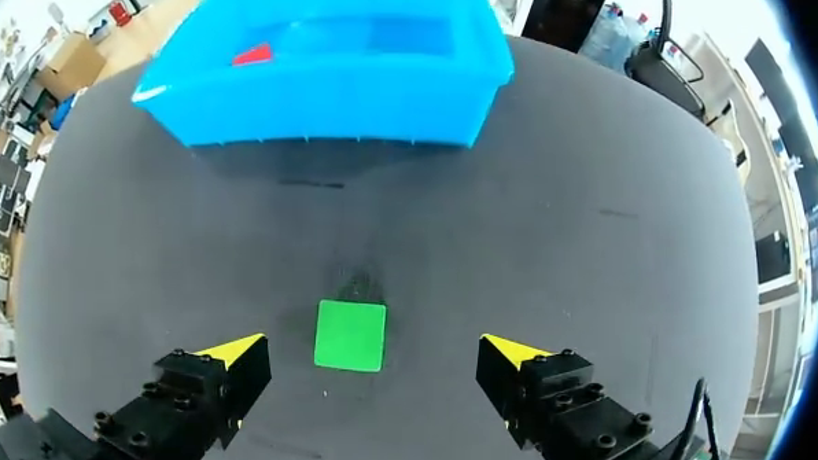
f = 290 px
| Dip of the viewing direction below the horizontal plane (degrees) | 72 |
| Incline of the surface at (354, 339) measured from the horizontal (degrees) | 1 |
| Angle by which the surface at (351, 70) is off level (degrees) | 87 |
